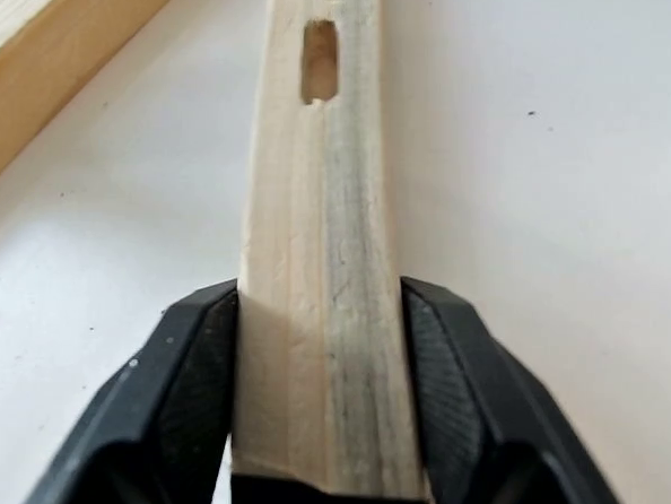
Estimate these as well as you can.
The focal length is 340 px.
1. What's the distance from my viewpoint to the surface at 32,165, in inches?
5.2 inches.
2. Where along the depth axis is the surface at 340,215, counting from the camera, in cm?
9.0 centimetres.
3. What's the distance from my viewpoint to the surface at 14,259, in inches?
4.6 inches.
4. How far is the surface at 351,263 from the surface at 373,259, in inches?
0.2 inches.
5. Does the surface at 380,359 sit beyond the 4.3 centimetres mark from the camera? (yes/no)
Yes.
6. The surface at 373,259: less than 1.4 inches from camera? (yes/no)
No.
